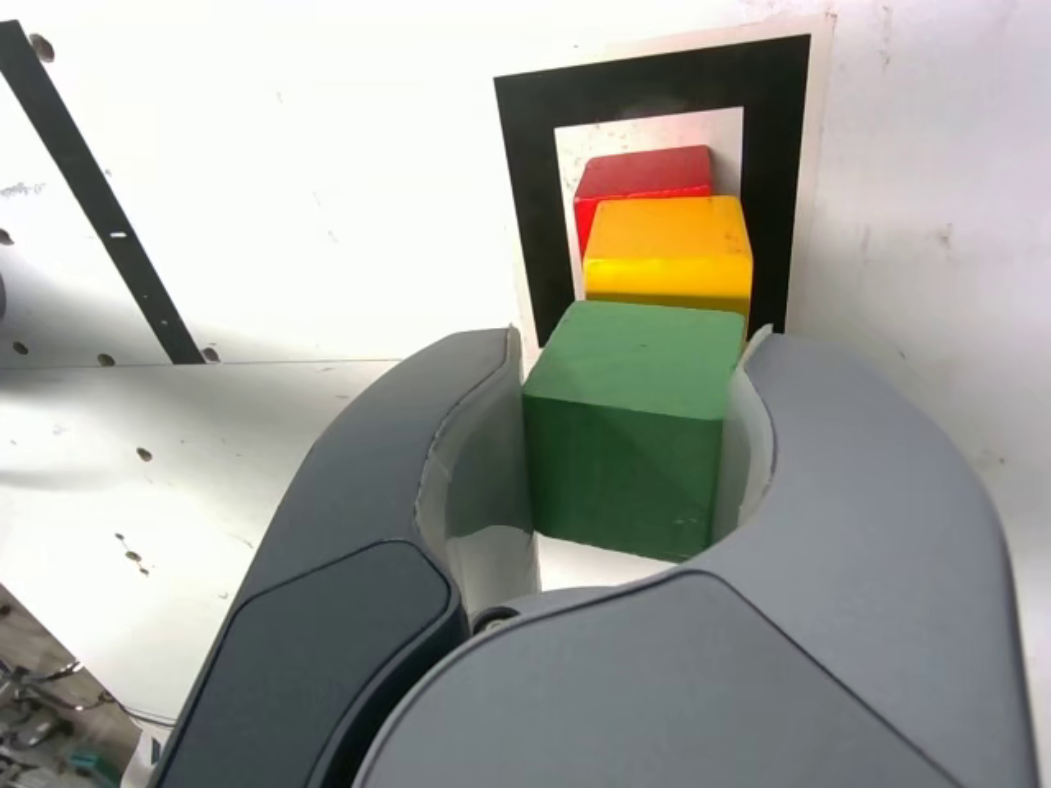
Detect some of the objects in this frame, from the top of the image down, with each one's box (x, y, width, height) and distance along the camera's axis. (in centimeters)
red cube: [573, 146, 140, 113]; 19.4 cm
yellow cube: [583, 195, 169, 123]; 15.3 cm

